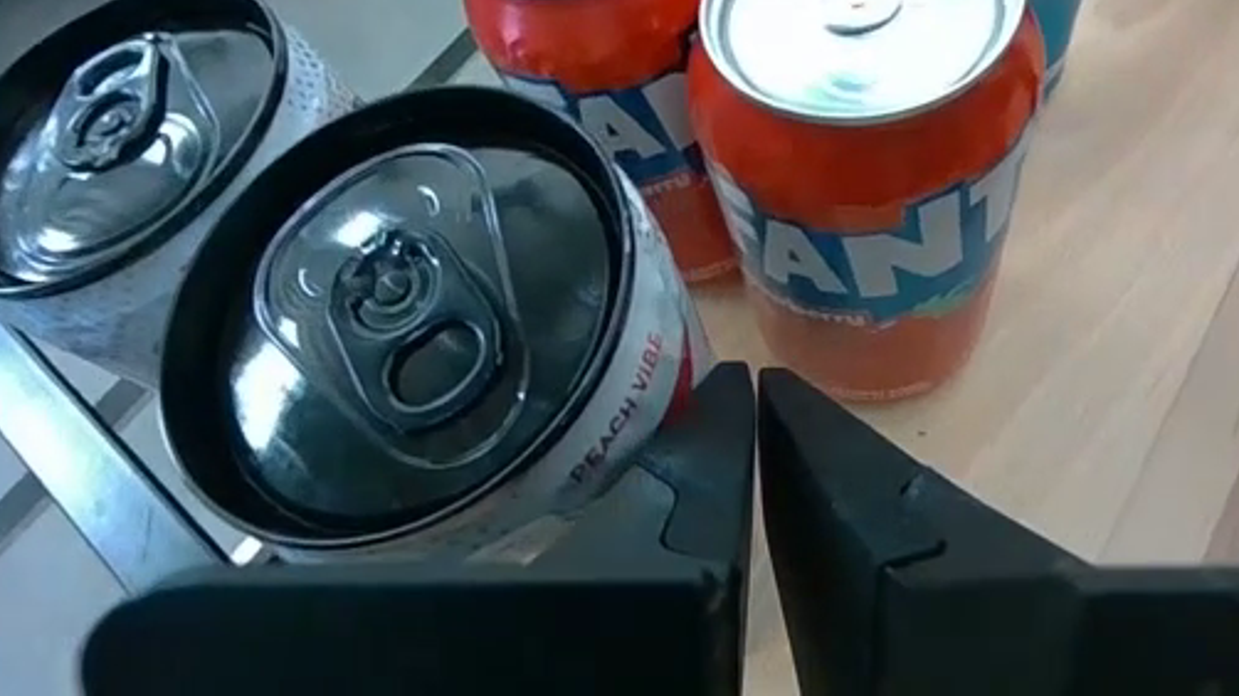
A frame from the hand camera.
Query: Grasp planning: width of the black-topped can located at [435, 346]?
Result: 2.4 in
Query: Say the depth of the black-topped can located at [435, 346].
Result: 3.8 in
